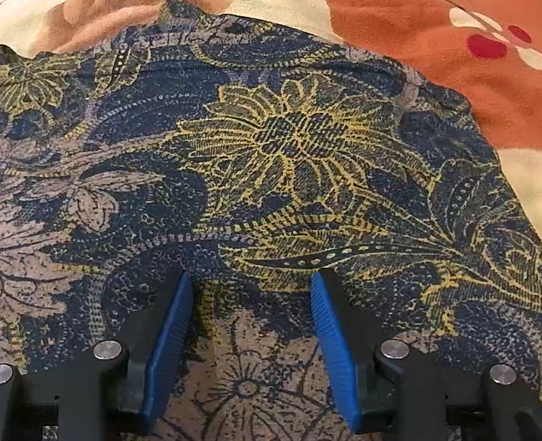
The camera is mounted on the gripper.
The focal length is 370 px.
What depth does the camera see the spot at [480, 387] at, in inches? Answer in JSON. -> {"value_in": 2.7}
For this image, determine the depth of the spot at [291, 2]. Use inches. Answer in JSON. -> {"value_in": 8.5}
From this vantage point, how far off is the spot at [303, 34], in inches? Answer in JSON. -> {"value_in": 7.5}
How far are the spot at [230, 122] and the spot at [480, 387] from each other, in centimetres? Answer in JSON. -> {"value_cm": 14.0}
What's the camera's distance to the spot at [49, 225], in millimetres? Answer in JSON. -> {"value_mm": 132}
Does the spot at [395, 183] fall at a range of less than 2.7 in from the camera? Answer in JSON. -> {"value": false}
